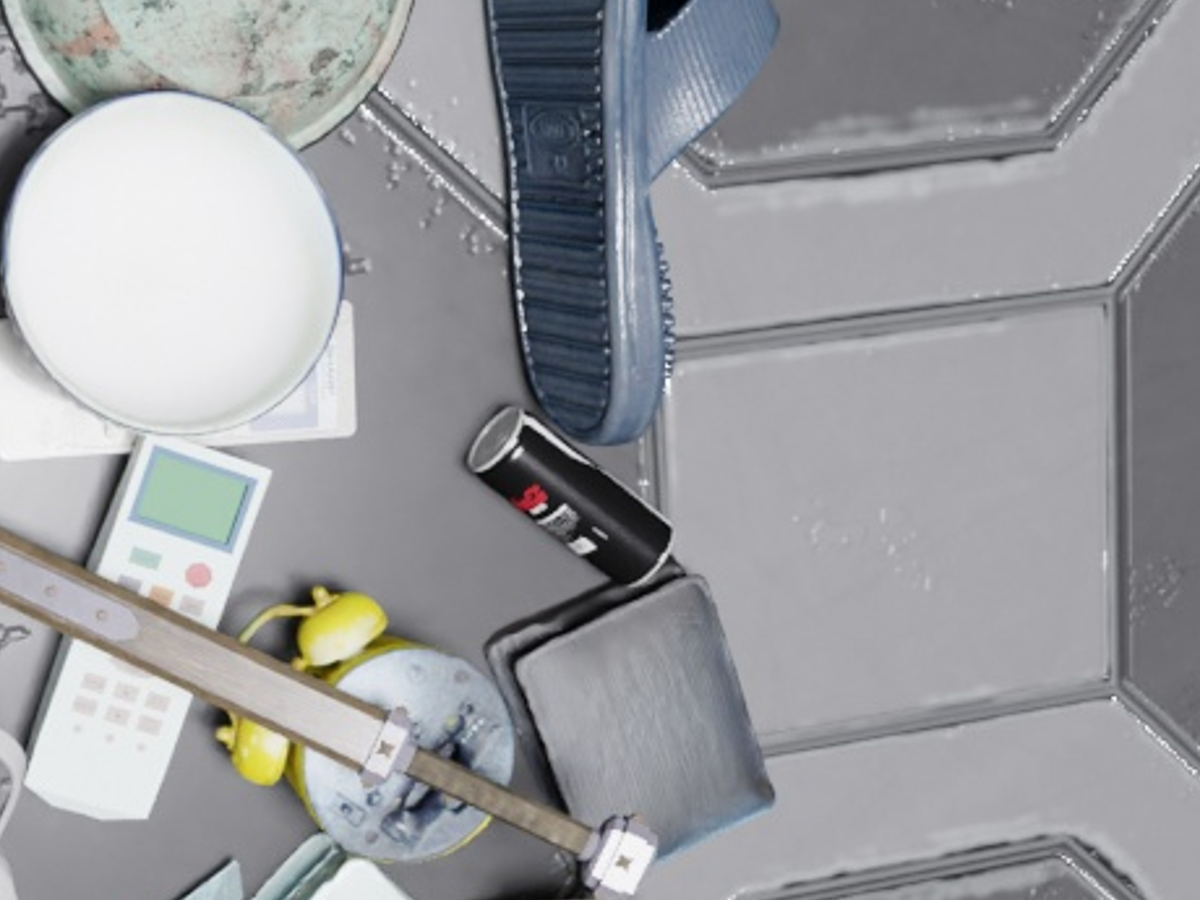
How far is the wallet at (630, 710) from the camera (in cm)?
94.6
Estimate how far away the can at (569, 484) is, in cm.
91.4
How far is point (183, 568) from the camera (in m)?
0.870
